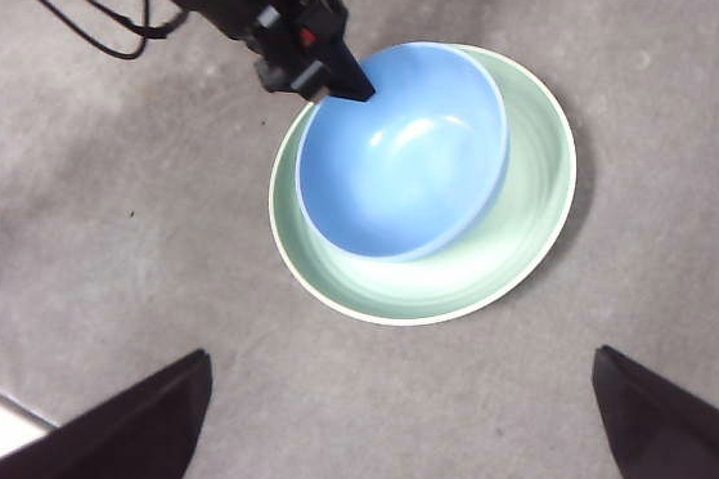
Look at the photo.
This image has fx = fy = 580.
estimated width of the bowl at [401, 168]: 14 cm.
